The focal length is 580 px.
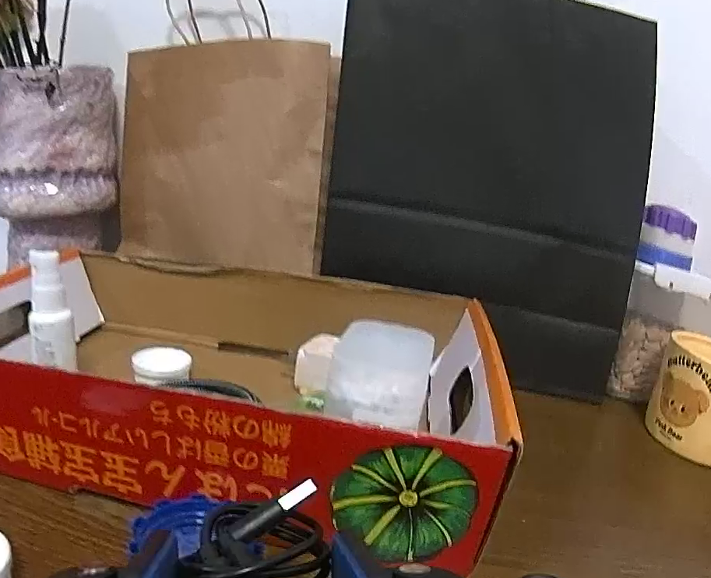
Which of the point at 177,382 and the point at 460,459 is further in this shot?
the point at 177,382

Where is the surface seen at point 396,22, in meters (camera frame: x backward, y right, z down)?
(-0.432, 0.040, -0.215)

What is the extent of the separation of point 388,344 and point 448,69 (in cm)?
26.6

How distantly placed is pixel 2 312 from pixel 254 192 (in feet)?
0.792

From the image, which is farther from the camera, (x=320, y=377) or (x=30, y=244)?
(x=30, y=244)

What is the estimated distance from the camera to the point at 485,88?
43.2cm

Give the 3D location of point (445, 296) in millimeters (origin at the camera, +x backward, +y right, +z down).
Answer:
(-431, 67, 4)

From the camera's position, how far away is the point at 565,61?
16.43 inches

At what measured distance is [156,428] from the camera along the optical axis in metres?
0.225

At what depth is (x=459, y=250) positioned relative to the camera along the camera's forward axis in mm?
459

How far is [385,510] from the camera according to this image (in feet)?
0.733

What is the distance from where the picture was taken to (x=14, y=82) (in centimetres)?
44.7

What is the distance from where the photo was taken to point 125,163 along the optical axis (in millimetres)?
544

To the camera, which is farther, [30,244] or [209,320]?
[30,244]

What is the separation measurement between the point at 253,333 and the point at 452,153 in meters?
0.214

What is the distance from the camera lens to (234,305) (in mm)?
455

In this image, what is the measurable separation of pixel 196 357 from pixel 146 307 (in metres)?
0.069
